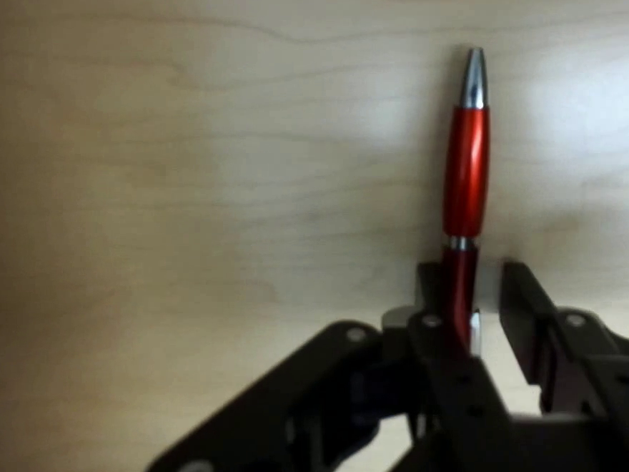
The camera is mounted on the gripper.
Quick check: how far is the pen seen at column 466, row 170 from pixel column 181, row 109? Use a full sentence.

A string stretched from the pen seen at column 466, row 170 to pixel column 181, row 109 would measure 89 mm.

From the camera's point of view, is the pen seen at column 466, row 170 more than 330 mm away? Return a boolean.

False

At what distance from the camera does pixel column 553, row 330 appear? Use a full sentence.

As far as I can tell, pixel column 553, row 330 is 121 mm from the camera.

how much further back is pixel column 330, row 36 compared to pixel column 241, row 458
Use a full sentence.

Along the optical axis, pixel column 330, row 36 lies beyond pixel column 241, row 458 by 66 mm.

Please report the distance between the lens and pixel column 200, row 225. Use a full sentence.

The distance from the camera to pixel column 200, row 225 is 183 mm.

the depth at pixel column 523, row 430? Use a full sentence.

Along the camera's viewing axis, pixel column 523, row 430 is 89 mm out.

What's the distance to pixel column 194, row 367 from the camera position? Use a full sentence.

Along the camera's viewing axis, pixel column 194, row 367 is 206 mm out.

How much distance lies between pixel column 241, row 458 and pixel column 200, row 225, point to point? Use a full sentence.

A straight line from pixel column 241, row 458 to pixel column 200, row 225 would be 108 mm long.

